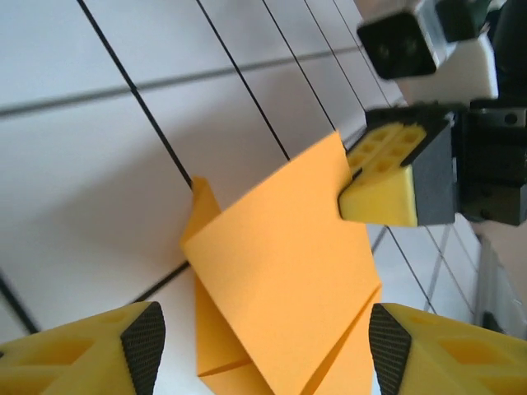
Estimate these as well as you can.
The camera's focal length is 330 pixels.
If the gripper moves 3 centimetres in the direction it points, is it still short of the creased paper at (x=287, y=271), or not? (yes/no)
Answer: yes
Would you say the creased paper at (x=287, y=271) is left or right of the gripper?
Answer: right
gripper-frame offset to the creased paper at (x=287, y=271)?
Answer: right by 1.0 centimetres, down by 2.6 centimetres, forward by 5.2 centimetres
